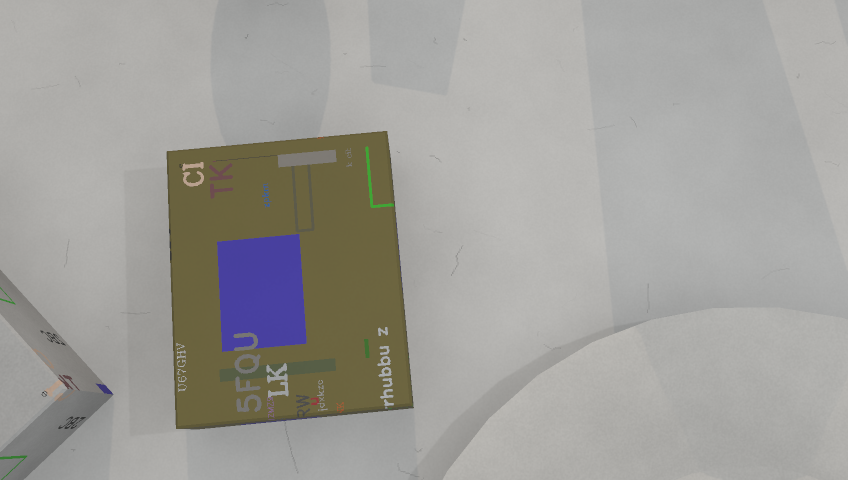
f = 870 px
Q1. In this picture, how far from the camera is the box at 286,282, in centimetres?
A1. Approx. 27.0 cm.

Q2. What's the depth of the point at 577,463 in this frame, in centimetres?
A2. Approx. 27.5 cm.

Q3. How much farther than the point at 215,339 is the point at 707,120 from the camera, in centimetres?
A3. Approx. 4.5 cm.

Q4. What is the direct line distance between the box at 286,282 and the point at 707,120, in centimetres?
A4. Approx. 16.0 cm.

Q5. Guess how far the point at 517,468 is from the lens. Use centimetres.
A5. Approx. 27.2 cm.

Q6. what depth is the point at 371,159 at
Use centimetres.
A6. Approx. 27.8 cm.

